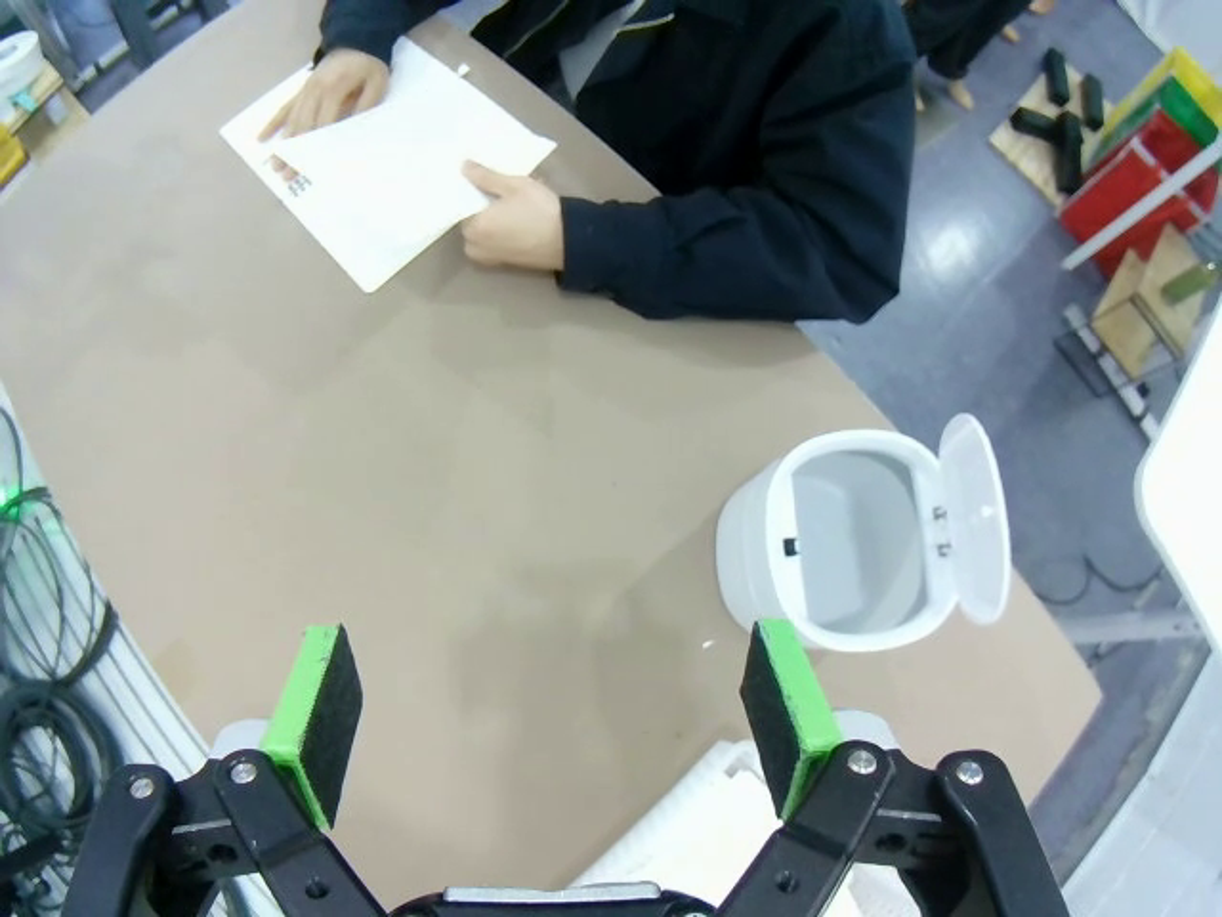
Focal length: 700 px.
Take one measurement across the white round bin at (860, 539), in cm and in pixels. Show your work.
True span ≈ 13.2 cm
Edges: (846, 433), (877, 649)
Span in the image = √((877 - 846)² + (649 - 433)²) = 218 px
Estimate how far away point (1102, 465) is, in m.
1.516
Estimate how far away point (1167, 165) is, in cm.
133.0
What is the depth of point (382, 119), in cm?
57.6
